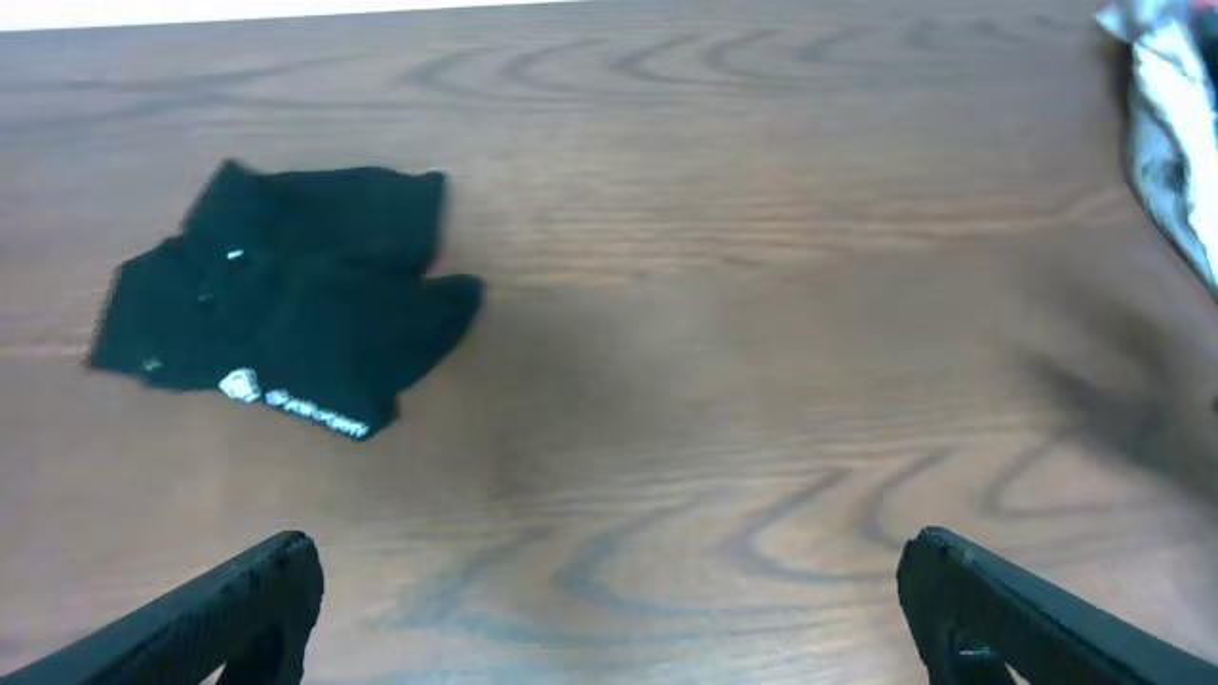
Edge to edge, the black knit cloth spans 0.213m.
